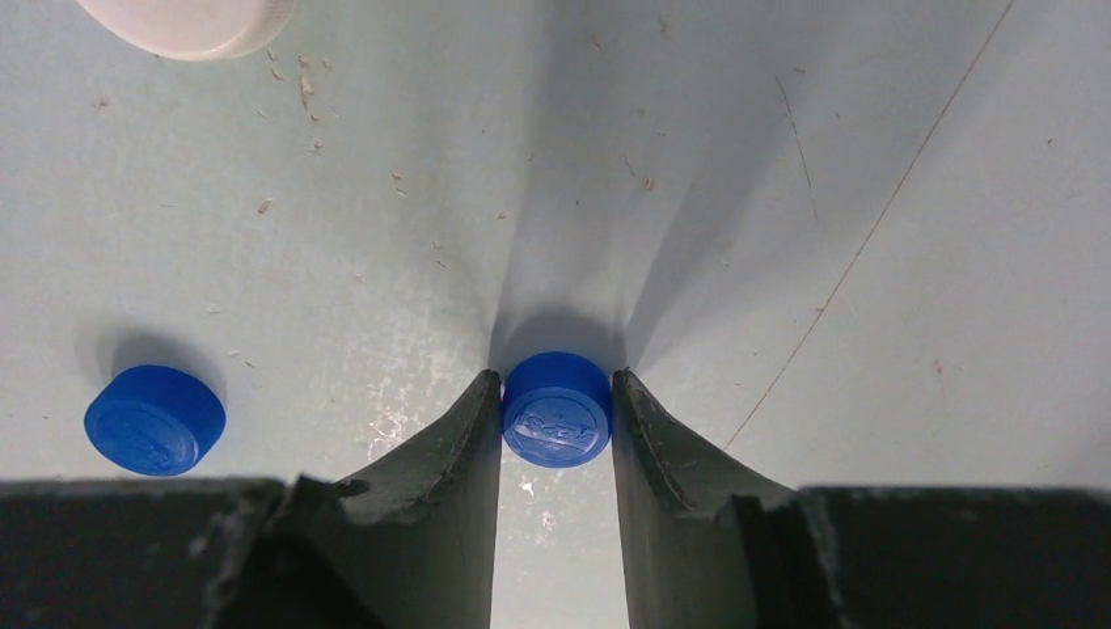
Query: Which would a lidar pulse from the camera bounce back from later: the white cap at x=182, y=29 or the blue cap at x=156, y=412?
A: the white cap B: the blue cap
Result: B
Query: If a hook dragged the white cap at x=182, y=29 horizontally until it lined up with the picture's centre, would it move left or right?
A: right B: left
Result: A
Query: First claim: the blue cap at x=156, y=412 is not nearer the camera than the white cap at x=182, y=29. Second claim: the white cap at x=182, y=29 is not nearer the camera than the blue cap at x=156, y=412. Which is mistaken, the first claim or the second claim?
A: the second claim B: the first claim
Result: A
